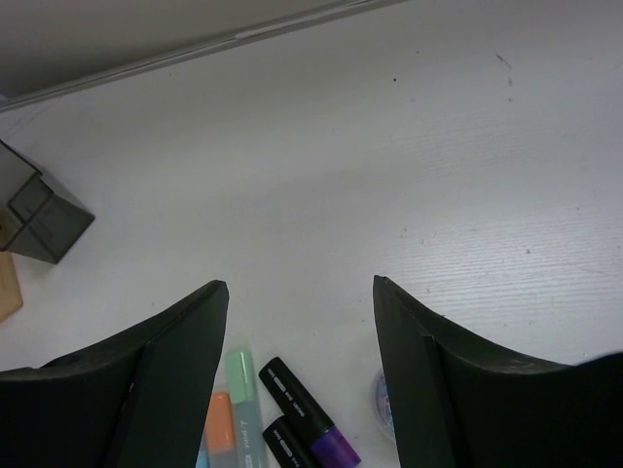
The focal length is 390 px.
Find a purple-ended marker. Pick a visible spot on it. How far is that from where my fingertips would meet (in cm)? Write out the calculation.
Where the fingertips would meet: at (299, 286), depth ≈ 14.9 cm
Purple-ended marker: at (308, 418), depth ≈ 29.5 cm
Forward = object depth - fingertip depth = 29.5 - 14.9 = 14.6 cm
Right of the fingertips ≈ 0.1 cm
Down from the fingertips ≈ 12.1 cm
Total distance = √(forward² + right² + down²) = √(14.6² + 0.1² + 12.1²) = 19.0 cm
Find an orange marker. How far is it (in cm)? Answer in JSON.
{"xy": [219, 424], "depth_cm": 31.2}
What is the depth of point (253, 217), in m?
0.393
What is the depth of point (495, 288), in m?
0.306
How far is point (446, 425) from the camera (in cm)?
6.9
